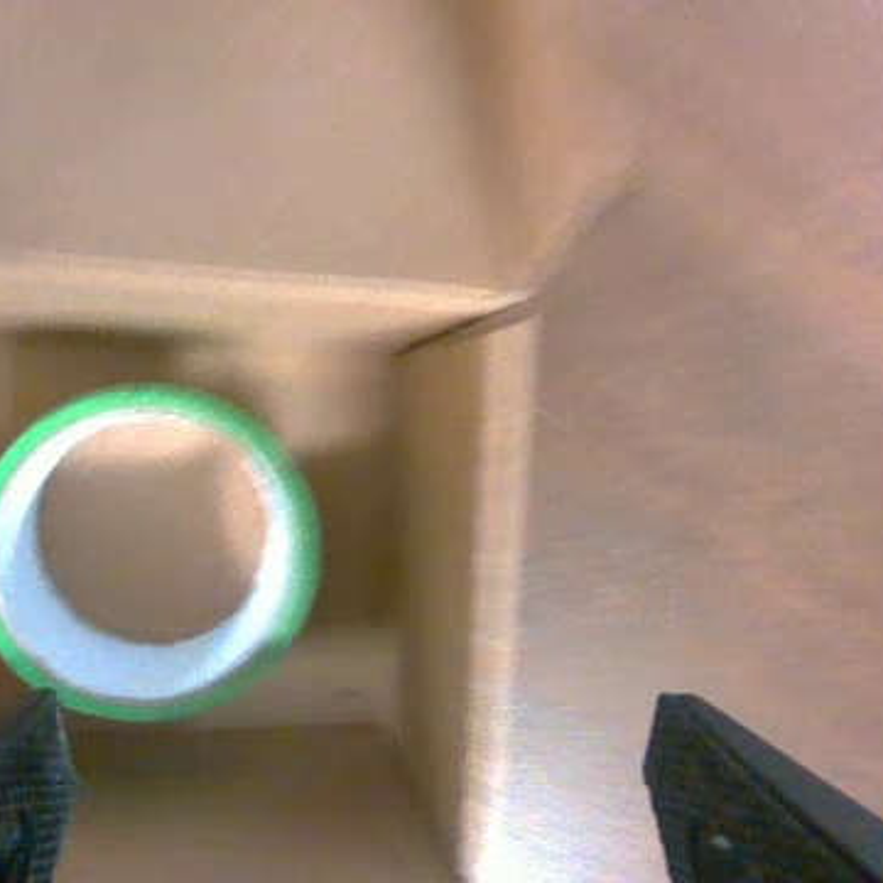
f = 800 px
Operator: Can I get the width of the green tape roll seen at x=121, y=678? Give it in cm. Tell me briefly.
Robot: Best guess: 9.6 cm.
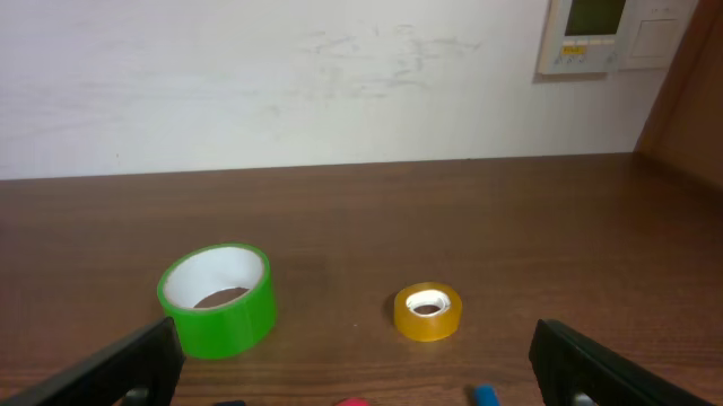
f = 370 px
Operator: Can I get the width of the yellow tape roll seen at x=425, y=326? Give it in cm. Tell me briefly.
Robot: Best guess: 5.6 cm.
